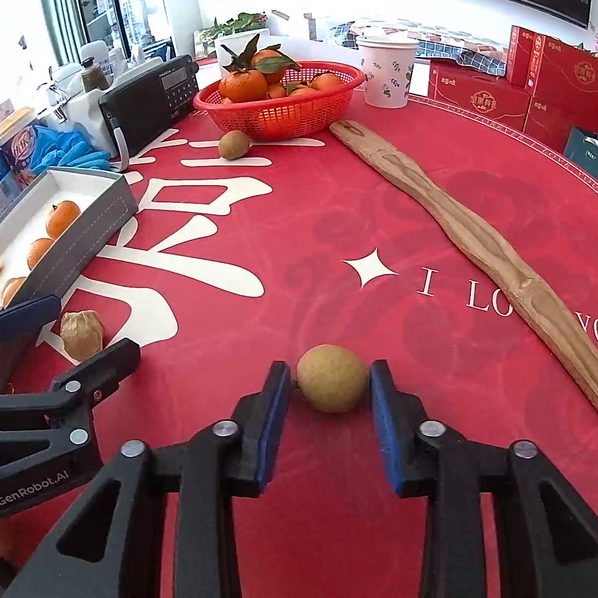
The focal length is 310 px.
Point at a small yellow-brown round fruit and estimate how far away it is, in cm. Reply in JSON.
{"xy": [332, 385], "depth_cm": 10.7}
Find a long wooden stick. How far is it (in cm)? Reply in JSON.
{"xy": [478, 258], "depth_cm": 15.7}
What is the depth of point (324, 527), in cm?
9.2
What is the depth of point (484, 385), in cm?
12.2
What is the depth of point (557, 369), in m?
0.122
